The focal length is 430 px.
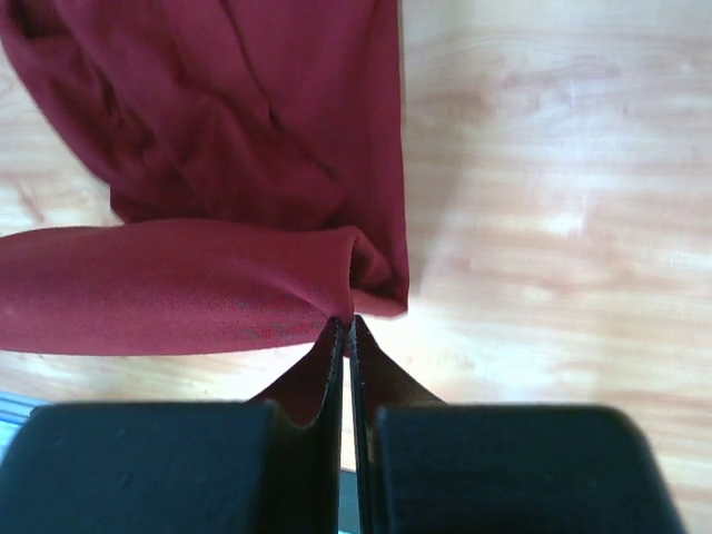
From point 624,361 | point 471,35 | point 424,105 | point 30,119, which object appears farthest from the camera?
point 30,119

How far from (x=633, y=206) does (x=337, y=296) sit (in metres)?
0.190

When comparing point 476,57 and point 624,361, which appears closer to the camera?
point 476,57

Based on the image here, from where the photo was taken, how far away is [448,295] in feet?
0.987

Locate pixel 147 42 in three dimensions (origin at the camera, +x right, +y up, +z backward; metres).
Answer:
(-0.118, 0.129, -0.247)

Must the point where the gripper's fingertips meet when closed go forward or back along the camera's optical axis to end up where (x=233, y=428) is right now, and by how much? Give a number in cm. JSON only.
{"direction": "back", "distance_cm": 11.6}

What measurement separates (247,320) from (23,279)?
91 mm

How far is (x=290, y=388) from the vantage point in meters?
0.083

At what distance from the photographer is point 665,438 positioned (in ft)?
1.027

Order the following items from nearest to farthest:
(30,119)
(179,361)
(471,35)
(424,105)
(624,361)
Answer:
1. (471,35)
2. (424,105)
3. (624,361)
4. (30,119)
5. (179,361)

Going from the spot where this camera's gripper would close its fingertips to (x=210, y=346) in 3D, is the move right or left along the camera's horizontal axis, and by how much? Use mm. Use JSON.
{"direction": "left", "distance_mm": 54}

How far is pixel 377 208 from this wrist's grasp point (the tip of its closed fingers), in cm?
13.0

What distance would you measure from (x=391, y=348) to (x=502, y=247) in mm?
123

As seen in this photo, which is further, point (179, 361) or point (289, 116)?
point (179, 361)

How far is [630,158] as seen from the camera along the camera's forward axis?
0.224 meters

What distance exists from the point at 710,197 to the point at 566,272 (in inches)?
3.16

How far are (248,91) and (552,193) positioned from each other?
0.606ft

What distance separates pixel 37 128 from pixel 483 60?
32.5 cm

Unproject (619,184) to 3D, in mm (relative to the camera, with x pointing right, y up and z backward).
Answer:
(146, 44, -232)

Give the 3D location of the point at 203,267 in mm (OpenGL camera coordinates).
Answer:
(-54, -1, -156)

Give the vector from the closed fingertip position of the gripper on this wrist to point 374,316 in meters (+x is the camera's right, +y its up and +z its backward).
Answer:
(0.018, -0.017, -0.162)

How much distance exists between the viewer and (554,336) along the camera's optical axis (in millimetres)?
294

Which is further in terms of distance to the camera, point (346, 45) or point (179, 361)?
point (179, 361)

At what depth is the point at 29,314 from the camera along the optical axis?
0.167 meters

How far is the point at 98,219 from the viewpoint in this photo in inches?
14.11

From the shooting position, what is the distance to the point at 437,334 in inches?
12.67

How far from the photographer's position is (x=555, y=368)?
0.308 metres
